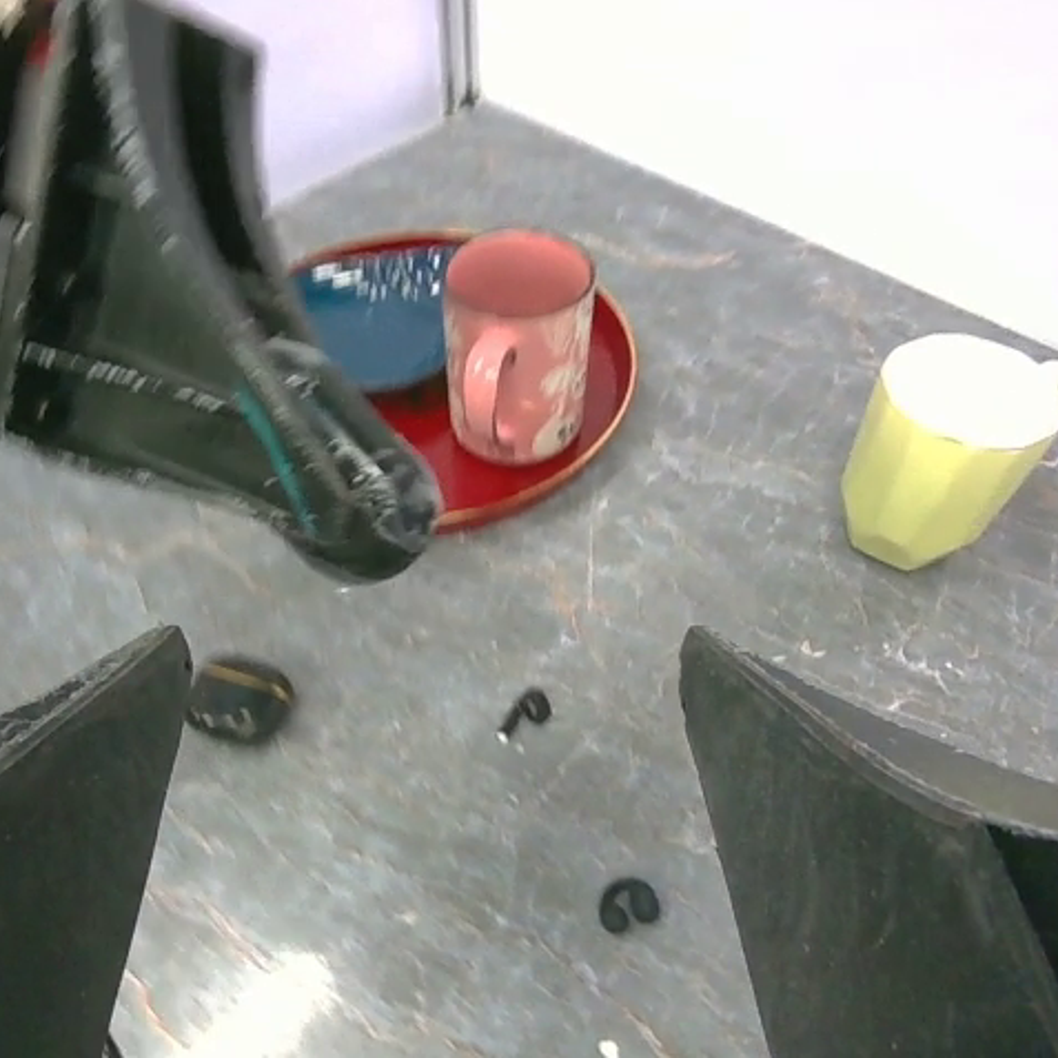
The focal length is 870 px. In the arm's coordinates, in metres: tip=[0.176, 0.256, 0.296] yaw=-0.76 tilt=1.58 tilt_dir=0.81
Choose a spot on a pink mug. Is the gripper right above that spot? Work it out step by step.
Pink mug: pixel (520, 287)
Going straight down, the gripper lands at: (491, 1019)
Error right in the image ≈ 0.035 m
Error up in the image ≈ 0.337 m
Image right, in the arm's axes = (cos(yaw), sin(yaw)) = (cos(-0.76), sin(-0.76)) = (0.725, -0.689)
Image up, in the arm's axes = (-sin(yaw), cos(yaw)) = (0.689, 0.725)
Move = error right × image right + error up × image up = 0.035 × (0.725, -0.689) + 0.337 × (0.689, 0.725) = (0.258, 0.220) m
Target = tip + move = (0.176, 0.256) + (0.258, 0.220) = (0.434, 0.476) m
Length of the move = √(0.258² + 0.220²) = 0.339 m
Lined up (within 0.02 m)? 0.339 ≥ 0.02, so no
